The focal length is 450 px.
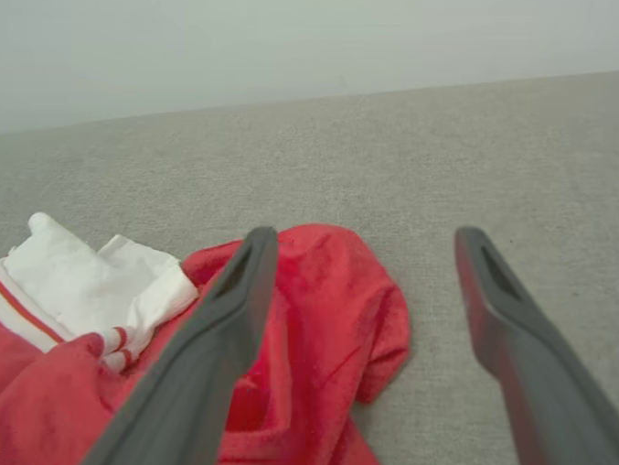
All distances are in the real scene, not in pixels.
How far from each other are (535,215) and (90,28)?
24.73 inches

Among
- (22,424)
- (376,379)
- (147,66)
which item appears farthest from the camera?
(147,66)

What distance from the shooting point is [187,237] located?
324mm

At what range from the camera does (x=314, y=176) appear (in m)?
0.344

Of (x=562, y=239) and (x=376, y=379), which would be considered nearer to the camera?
(x=376, y=379)

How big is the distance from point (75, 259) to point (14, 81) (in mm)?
613

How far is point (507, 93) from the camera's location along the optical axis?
0.388 meters

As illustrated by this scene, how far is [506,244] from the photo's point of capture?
25.5cm

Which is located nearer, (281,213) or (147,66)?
(281,213)

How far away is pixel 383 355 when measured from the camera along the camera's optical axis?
21.2 cm

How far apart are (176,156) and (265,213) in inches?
5.43

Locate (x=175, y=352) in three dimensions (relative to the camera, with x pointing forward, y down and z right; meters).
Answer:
(0.079, 0.020, -0.022)

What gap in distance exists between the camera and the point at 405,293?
0.248 metres

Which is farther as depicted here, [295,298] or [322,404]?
[295,298]

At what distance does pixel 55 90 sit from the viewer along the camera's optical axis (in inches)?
28.04

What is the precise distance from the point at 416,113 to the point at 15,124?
2.291ft

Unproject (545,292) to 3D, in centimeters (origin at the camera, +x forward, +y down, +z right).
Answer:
(22.8, 3.2, 12.6)

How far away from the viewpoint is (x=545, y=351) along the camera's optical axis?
7.0 centimetres

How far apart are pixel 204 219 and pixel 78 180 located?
16.0 centimetres

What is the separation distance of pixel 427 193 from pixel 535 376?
0.243 metres

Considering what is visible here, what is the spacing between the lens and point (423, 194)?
30.2 centimetres

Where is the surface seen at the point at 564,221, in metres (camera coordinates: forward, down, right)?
(0.258, -0.006, 0.156)

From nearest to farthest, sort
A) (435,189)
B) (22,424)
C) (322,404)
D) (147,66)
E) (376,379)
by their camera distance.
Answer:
(22,424), (322,404), (376,379), (435,189), (147,66)
